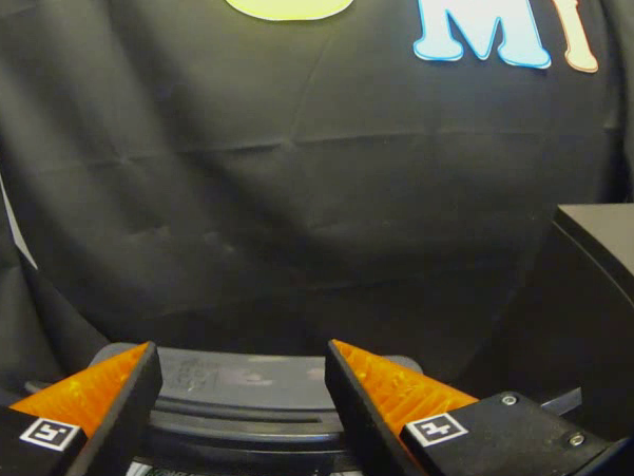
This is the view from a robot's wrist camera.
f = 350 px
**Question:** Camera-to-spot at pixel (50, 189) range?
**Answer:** About 0.493 m.

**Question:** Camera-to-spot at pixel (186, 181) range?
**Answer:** About 0.613 m.

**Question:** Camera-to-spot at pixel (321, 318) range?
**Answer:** About 0.818 m.

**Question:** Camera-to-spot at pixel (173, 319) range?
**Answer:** About 0.726 m.

